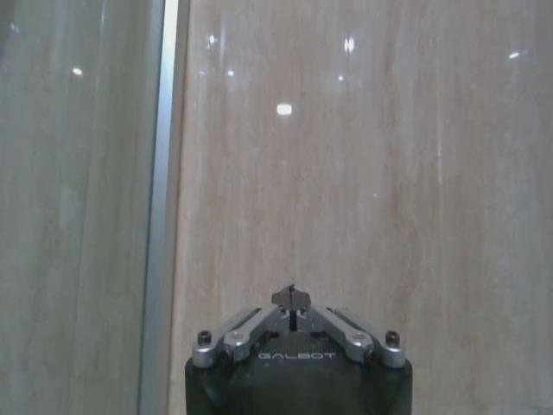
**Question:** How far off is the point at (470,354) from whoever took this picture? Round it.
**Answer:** 39 centimetres.

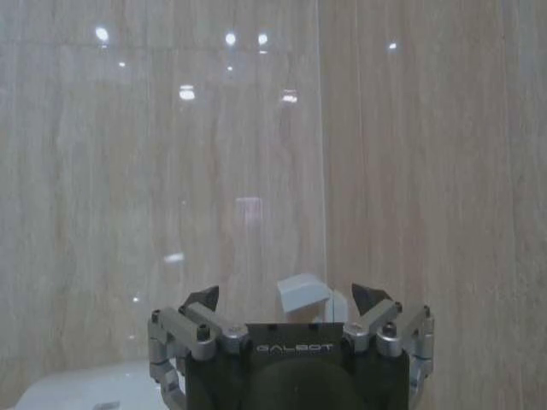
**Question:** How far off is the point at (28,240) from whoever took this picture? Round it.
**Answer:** 65 centimetres.

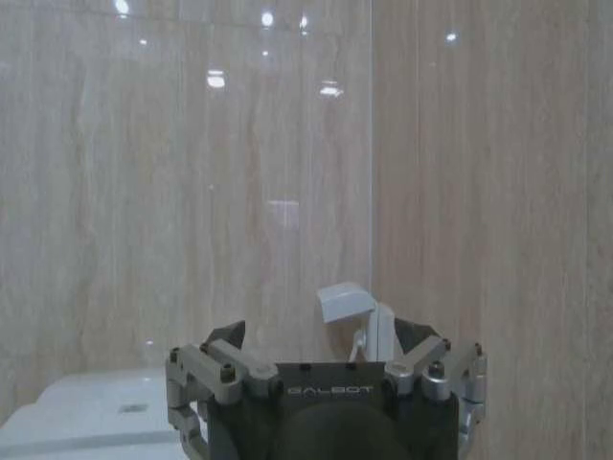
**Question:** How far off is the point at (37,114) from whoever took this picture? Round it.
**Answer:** 68 centimetres.

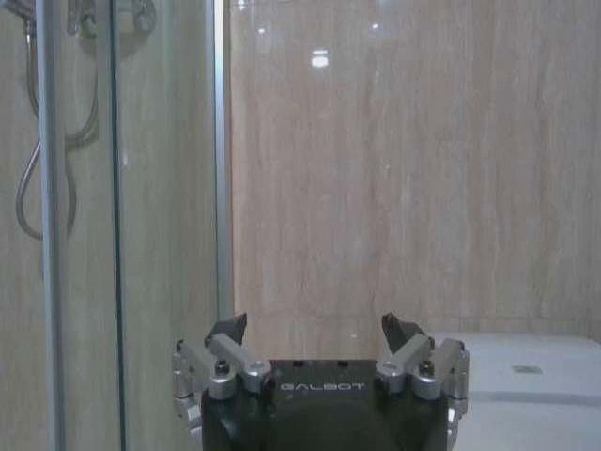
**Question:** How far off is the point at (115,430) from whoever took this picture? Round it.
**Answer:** 39 centimetres.

